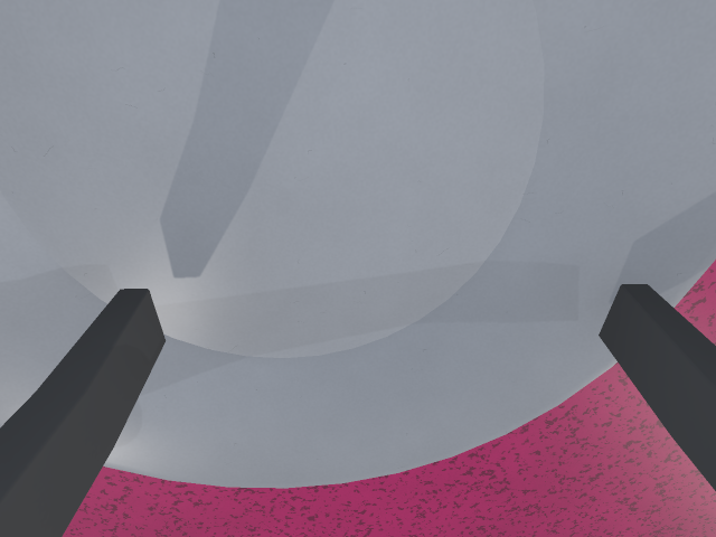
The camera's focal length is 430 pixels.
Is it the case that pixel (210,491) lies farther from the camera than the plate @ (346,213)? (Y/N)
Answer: Y.
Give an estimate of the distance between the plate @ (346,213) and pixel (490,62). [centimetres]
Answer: 4.5 centimetres.
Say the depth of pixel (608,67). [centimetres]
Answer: 8.6 centimetres.
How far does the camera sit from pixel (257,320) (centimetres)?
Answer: 12.0 centimetres.
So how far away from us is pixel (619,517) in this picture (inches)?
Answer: 7.8 inches.
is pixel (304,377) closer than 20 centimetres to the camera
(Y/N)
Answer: Y.
